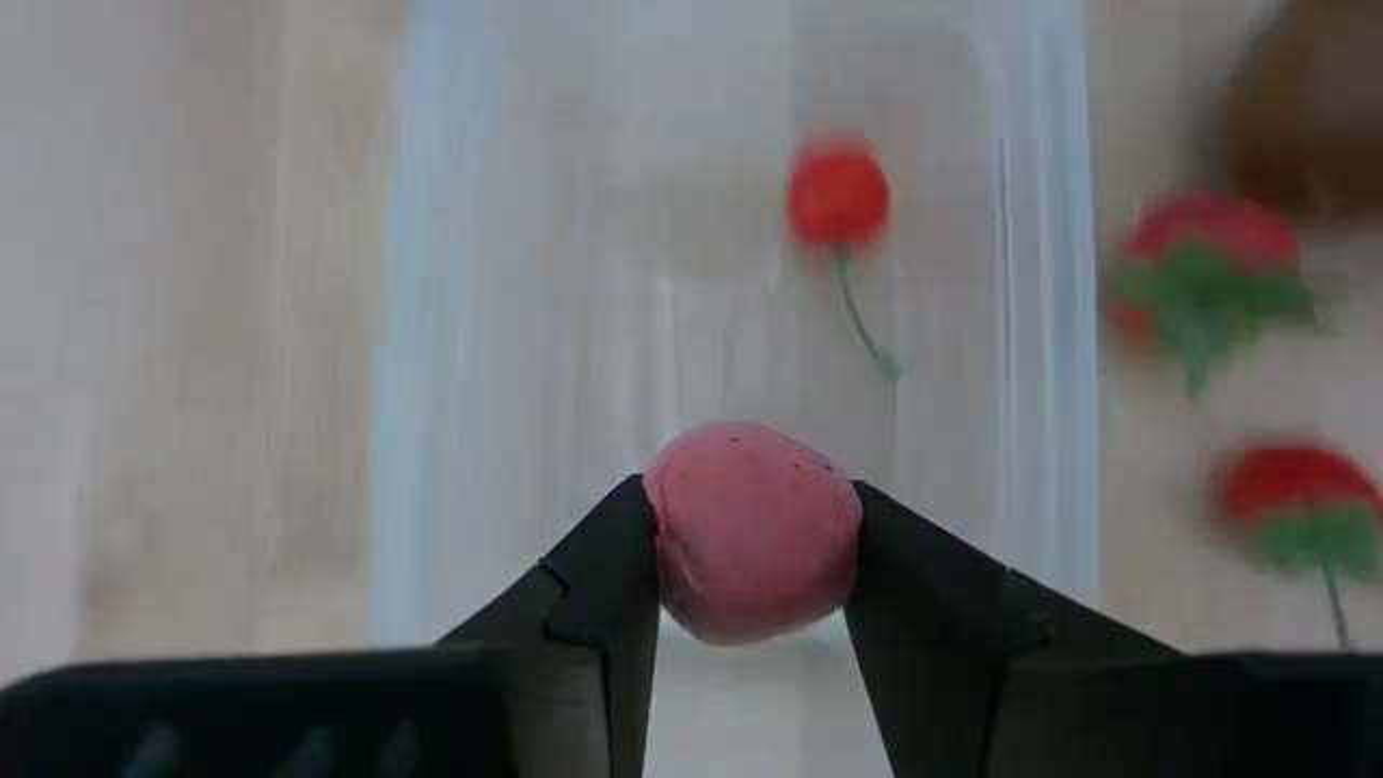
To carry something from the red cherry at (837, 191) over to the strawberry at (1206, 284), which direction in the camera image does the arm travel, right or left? right
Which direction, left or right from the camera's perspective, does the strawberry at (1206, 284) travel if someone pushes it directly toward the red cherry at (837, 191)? left
